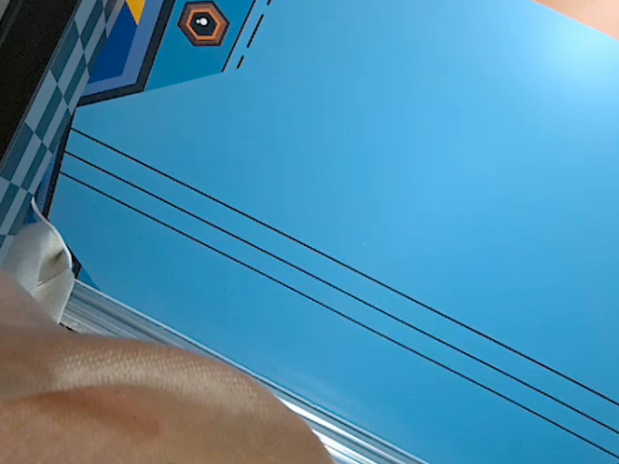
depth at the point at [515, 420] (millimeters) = 865
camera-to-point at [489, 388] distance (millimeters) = 833
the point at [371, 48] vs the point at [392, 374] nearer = point at [371, 48]
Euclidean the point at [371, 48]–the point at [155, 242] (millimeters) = 358
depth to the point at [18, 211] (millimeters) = 451
